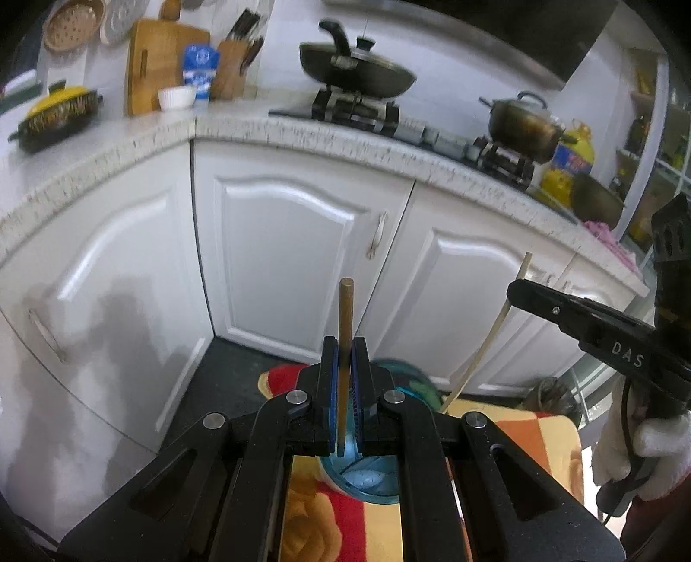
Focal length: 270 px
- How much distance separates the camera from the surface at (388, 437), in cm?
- 6.7 cm.
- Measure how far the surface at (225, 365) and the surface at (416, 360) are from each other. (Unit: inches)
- 24.6 in.
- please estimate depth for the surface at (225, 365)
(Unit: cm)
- 80.5 cm.
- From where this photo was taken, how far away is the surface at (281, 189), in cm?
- 48.2 cm.
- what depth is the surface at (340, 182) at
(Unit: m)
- 0.458 m.
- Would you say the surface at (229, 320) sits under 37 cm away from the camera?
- No.
